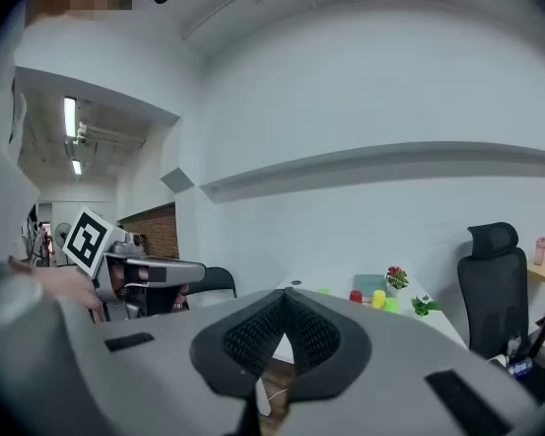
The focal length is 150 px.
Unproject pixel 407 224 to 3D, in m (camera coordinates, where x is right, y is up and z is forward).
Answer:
(0.735, -0.036, 0.632)

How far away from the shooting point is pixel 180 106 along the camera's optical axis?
103.1 centimetres

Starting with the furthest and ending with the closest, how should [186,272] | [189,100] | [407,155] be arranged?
[189,100], [407,155], [186,272]

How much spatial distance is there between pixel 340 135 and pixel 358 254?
0.665 meters

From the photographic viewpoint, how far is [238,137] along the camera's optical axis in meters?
0.956

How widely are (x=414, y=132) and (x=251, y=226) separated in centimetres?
114.9

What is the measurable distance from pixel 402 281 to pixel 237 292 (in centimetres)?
122.7

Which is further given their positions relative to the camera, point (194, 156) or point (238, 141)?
point (194, 156)

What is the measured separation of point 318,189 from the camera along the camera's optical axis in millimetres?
870

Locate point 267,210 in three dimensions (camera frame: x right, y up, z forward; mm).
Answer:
(-35, 52, 1051)

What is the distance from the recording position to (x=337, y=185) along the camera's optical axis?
32.07 inches

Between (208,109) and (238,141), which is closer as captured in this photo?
(238,141)

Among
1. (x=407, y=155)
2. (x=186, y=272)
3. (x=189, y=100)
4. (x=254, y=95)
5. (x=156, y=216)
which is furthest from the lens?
(x=156, y=216)

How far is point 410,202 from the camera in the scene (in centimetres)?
61.9

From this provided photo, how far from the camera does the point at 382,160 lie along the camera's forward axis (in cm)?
67.7

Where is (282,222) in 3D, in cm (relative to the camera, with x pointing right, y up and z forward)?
(6.6, -3.0, 99.9)

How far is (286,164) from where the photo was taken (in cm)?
84.6

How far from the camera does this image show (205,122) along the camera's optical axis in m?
1.138

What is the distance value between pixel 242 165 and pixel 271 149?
8.74 inches

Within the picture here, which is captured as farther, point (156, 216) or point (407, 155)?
point (156, 216)

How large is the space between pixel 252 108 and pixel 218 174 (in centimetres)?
52.8

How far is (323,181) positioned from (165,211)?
2.124 m

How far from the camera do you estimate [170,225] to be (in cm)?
182.8
